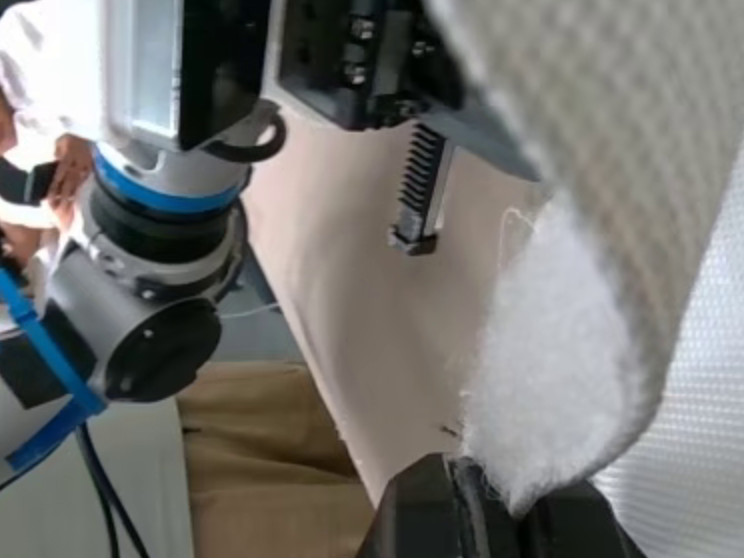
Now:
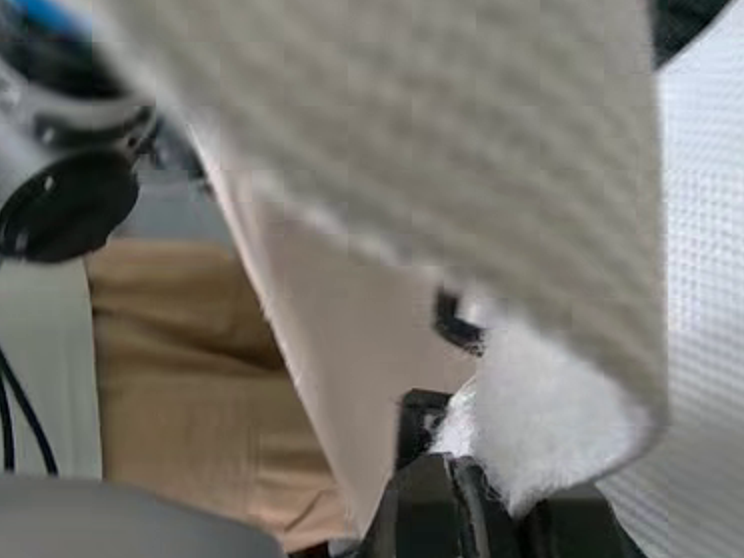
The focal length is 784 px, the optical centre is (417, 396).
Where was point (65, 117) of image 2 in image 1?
[161, 277]
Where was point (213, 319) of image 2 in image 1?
[290, 430]
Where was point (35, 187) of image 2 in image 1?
[136, 336]
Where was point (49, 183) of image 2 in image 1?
[148, 332]
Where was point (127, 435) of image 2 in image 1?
[216, 546]
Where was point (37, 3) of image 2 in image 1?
[136, 190]
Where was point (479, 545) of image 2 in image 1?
on the gripper
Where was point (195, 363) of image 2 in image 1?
[276, 473]
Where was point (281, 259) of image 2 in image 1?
[350, 386]
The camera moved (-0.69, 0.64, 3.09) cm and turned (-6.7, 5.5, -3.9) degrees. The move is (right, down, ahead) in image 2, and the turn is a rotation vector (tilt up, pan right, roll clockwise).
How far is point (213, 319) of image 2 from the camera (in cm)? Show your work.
In image 1: (290, 430)
Lens distortion: small
Without the rotation = (290, 430) rotated by (6.7, -5.5, 3.9) degrees = (212, 326)
Shift in y = 326 - 319 = 7 px, too small to triangulate
Depth by eye ≈ 81.2 cm
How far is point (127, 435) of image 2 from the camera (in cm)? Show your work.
In image 1: (216, 546)
Lens distortion: small
Without the rotation = (216, 546) rotated by (6.7, -5.5, 3.9) degrees = (130, 439)
Shift in y = 439 - 435 = 4 px, too small to triangulate
Depth by eye ≈ 70.7 cm
